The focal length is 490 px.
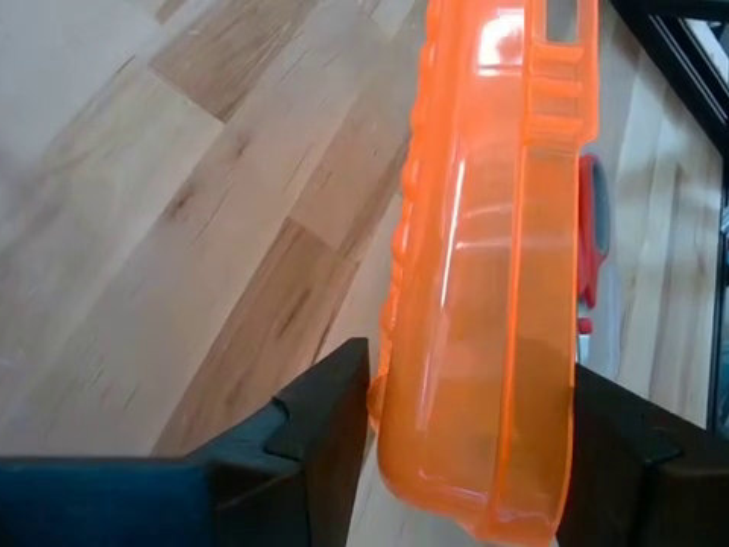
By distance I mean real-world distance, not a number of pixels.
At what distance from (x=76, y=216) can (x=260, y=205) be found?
0.071 metres

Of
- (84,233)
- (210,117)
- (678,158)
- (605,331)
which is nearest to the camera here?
(84,233)

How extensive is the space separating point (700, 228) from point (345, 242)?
42.6 cm

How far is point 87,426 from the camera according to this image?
177mm

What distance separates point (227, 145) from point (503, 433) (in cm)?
18.7

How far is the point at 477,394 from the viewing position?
3.38 inches

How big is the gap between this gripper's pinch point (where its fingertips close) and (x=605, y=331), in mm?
290

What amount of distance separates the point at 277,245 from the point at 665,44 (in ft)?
1.584

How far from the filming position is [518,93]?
99 millimetres

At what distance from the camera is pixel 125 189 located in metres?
0.200

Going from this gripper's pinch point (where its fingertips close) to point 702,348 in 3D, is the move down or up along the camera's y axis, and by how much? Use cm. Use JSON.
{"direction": "down", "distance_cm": 5.0}

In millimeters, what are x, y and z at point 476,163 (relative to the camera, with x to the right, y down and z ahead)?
(23, -22, 98)

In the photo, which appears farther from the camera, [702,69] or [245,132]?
[702,69]

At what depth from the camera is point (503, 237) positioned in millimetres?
92

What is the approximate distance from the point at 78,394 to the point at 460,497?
150mm

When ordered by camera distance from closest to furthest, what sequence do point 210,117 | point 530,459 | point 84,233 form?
1. point 530,459
2. point 84,233
3. point 210,117

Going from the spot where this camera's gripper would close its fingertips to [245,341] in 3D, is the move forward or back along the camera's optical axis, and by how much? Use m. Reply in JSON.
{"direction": "forward", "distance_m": 0.104}

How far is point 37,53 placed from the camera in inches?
7.65

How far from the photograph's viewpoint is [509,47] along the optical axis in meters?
0.103

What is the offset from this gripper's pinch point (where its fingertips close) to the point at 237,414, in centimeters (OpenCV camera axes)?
(-7.0, 3.7, 9.6)

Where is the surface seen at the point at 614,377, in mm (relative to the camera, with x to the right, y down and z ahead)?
(183, 76, 344)

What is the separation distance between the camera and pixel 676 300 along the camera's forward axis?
0.421m

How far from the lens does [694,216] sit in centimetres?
47.6

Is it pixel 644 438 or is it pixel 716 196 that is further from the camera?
pixel 716 196

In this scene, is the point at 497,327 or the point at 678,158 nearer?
the point at 497,327

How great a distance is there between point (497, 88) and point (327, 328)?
15.4 centimetres

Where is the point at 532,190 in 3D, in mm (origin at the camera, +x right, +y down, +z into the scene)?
(33, -16, 94)
